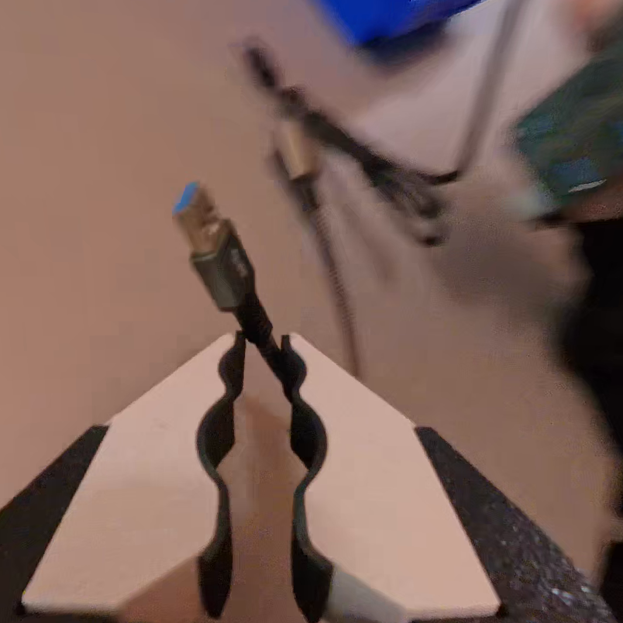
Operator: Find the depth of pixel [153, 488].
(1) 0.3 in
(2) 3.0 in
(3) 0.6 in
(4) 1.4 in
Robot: (2)
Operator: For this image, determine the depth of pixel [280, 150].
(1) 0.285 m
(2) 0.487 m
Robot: (1)
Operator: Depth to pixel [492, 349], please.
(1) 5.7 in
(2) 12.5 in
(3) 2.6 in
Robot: (2)
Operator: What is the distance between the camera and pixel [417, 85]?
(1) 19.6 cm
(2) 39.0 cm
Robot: (2)
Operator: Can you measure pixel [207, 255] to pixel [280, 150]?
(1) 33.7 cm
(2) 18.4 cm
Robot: (2)
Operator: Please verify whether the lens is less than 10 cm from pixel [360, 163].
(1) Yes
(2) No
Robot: (2)
